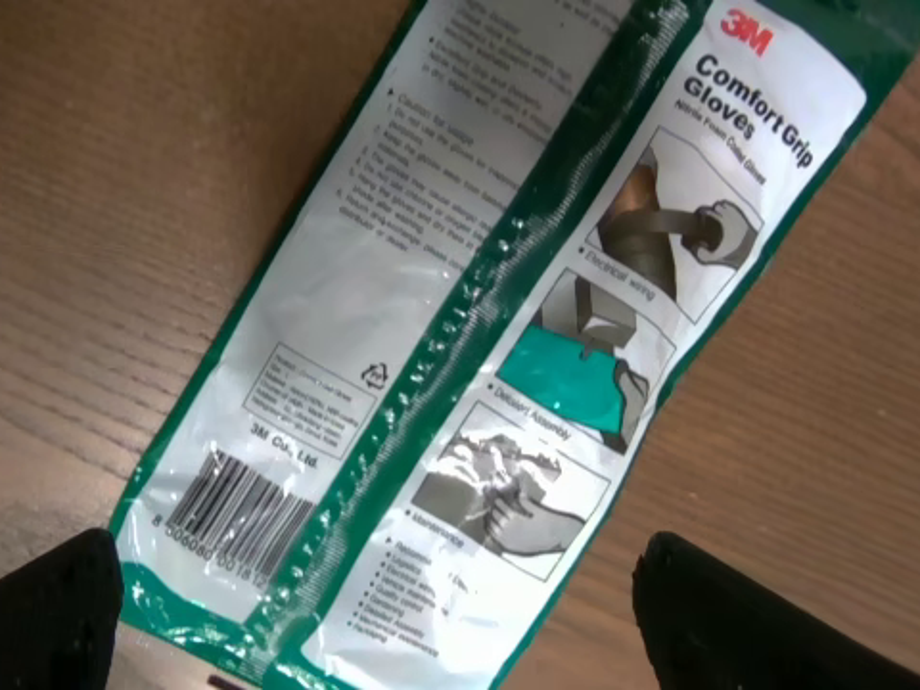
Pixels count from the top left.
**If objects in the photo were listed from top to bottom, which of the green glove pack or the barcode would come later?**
The barcode

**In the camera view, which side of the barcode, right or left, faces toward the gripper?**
Right

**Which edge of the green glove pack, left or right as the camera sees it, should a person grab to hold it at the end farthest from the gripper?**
Right

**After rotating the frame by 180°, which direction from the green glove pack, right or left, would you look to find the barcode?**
Right

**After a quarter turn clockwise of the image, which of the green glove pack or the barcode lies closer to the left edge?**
The barcode

